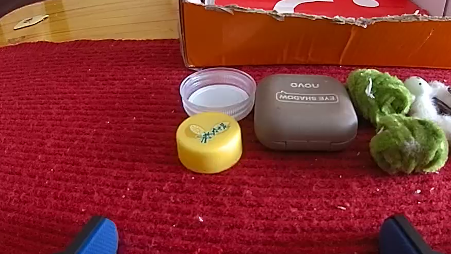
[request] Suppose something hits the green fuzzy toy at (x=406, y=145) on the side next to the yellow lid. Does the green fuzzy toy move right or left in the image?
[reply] Right
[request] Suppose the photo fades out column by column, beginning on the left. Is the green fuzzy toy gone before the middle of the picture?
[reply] No
